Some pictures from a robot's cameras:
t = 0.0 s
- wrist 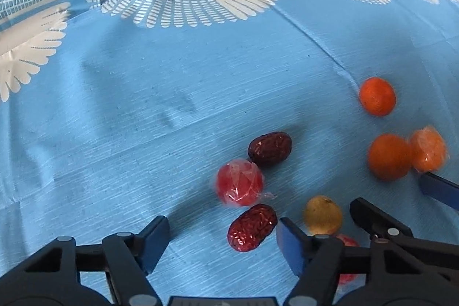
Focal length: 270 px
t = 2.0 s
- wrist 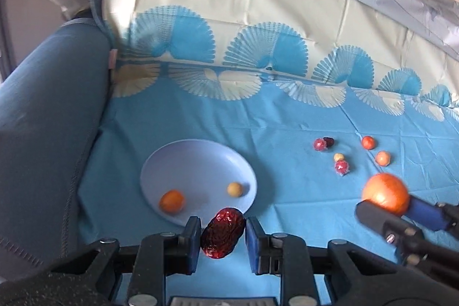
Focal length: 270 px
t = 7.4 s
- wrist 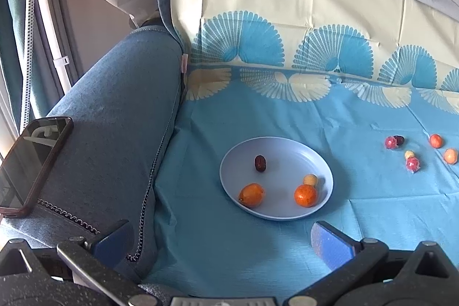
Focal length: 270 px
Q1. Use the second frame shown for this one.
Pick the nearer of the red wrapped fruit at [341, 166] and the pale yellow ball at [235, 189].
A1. The pale yellow ball.

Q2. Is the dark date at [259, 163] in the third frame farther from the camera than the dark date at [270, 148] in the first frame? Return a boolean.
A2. True

